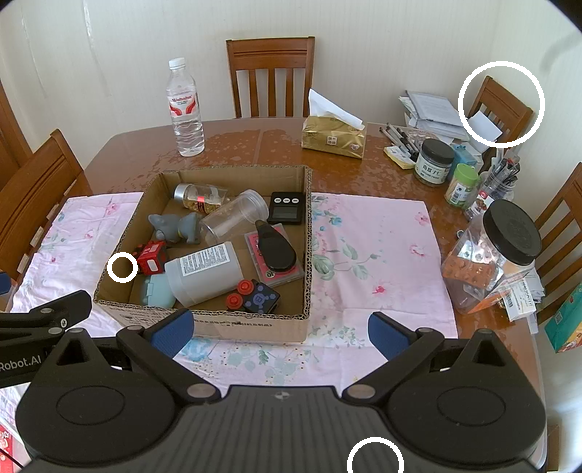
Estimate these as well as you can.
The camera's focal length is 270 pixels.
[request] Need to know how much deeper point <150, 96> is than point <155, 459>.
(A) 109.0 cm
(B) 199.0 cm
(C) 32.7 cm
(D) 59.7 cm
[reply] A
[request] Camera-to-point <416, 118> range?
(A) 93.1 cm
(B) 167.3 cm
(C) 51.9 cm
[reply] A
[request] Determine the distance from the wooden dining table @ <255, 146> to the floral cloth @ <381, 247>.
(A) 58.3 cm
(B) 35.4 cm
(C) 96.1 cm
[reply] B
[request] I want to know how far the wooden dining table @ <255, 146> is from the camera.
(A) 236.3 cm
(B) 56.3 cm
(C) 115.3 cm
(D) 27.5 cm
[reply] B
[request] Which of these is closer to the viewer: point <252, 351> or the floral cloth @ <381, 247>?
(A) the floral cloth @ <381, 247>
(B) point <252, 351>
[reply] B
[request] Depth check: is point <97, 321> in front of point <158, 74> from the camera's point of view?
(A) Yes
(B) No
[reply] A
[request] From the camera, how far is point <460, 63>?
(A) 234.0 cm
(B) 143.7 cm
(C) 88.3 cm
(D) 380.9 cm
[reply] C
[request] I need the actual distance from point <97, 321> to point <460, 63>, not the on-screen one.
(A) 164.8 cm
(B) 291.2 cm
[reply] A
